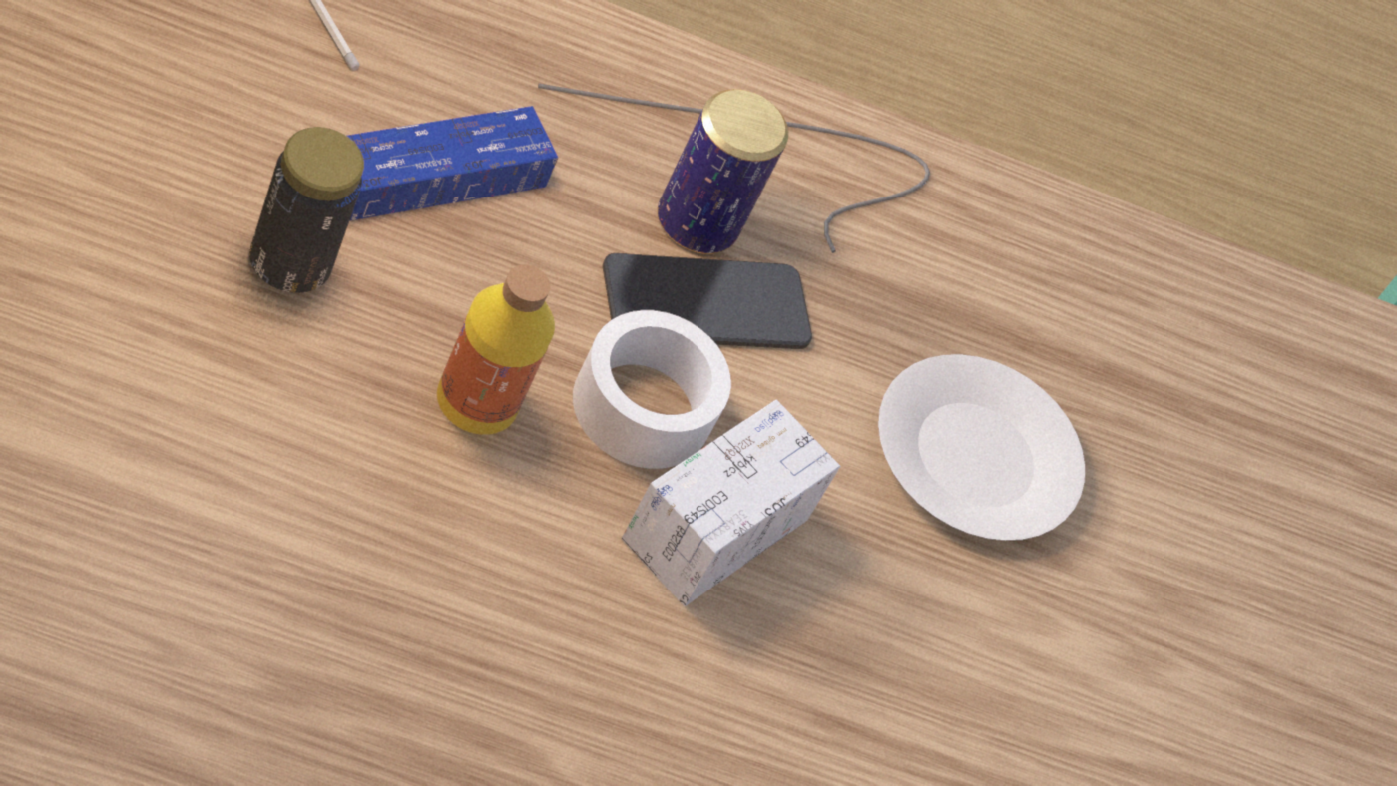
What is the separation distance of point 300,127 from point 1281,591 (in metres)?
0.805

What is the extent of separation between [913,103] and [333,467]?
5.901 feet

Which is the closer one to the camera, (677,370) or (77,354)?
(77,354)

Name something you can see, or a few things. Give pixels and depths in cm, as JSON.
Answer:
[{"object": "plate", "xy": [981, 447], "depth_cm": 225.3}, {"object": "box", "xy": [729, 502], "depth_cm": 206.6}]

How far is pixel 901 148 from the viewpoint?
7.884ft

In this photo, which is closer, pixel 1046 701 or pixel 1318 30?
pixel 1046 701

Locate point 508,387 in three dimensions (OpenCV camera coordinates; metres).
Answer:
(-0.130, -0.004, 2.082)

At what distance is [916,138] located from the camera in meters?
2.419

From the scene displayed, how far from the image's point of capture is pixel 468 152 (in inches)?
87.39

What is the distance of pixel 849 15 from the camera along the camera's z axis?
3.802 meters

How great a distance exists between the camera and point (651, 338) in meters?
2.178

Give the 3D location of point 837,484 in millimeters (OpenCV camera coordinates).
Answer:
(101, 66, 2197)

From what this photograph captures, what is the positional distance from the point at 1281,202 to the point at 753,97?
1.770 metres

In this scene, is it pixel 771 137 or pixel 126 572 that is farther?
pixel 771 137

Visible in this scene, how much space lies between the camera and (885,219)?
92.87 inches

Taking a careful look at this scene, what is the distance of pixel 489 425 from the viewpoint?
2119mm

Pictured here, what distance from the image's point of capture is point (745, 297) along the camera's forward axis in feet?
7.415

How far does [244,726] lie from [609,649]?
26.0 centimetres
